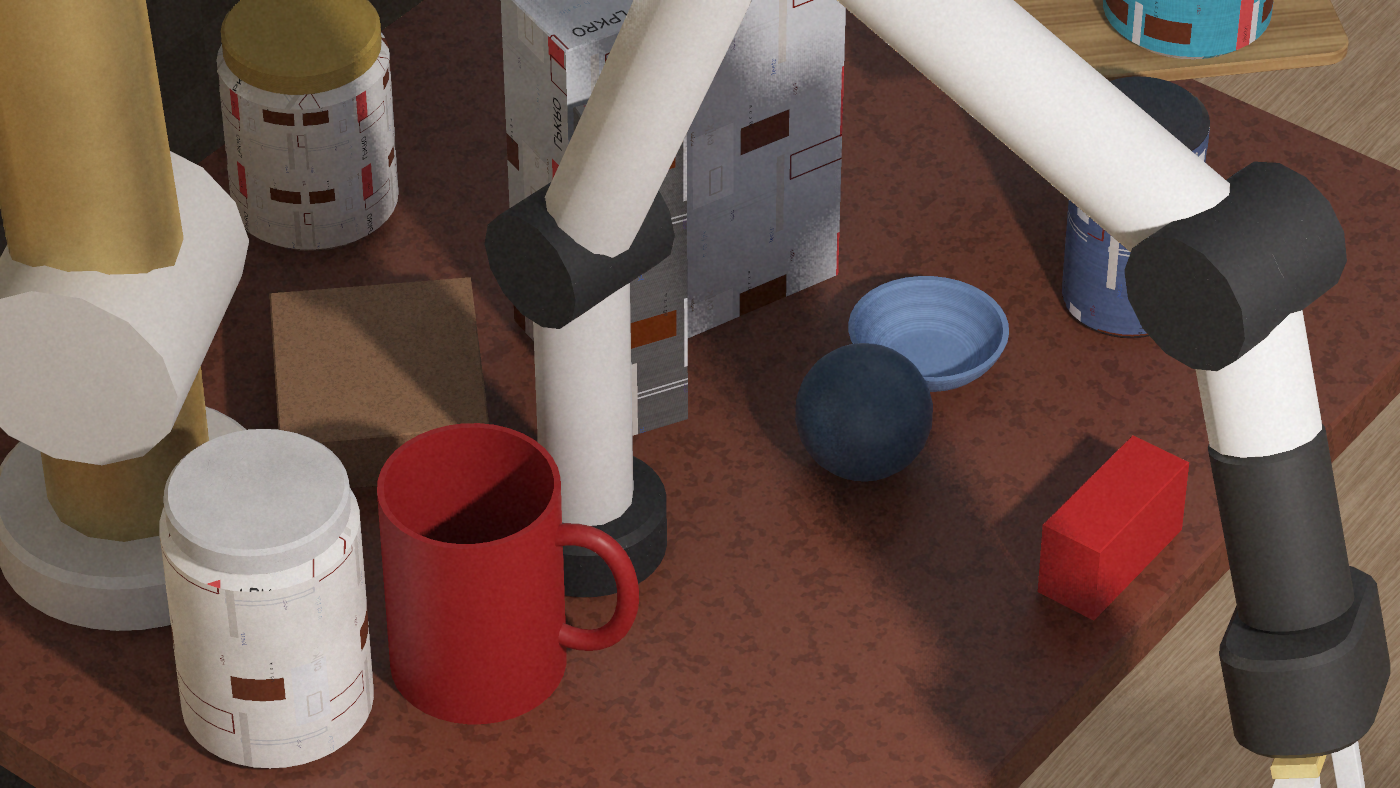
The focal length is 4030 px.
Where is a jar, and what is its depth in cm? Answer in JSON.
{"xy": [308, 120], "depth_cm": 202.5}
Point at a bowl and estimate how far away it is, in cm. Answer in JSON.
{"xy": [934, 327], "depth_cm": 203.6}
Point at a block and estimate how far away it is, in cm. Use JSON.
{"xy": [1112, 527], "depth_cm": 186.9}
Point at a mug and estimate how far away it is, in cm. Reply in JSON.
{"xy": [486, 597], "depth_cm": 178.5}
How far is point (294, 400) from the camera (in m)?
1.953
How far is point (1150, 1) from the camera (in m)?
2.040
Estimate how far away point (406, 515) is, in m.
1.837
